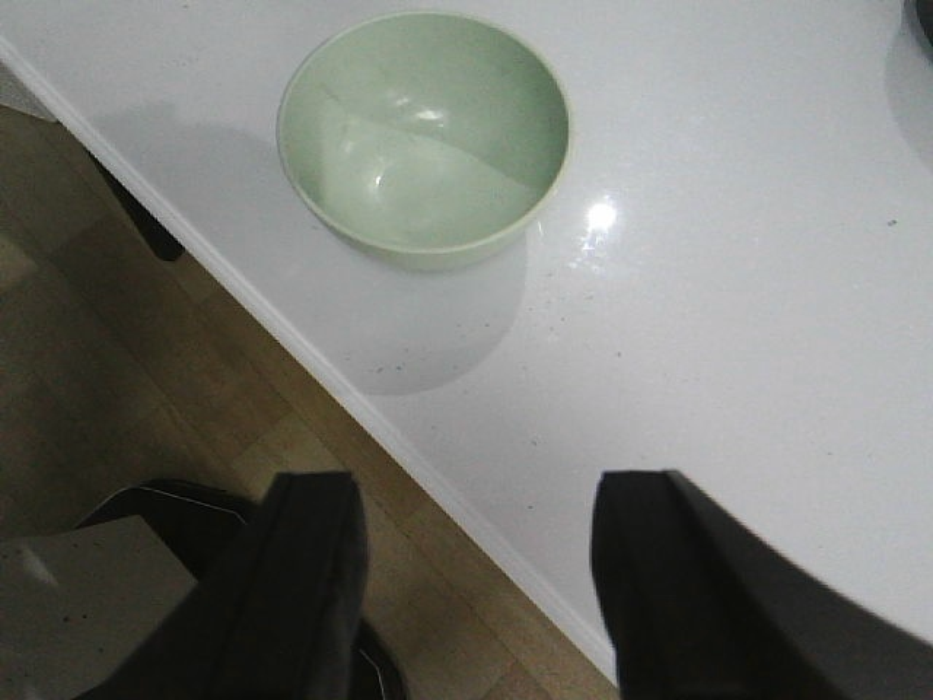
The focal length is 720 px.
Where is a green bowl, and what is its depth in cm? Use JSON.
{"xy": [426, 123], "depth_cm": 37.8}
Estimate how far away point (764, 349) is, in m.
0.35
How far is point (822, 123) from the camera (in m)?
0.41
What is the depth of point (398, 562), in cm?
106.1
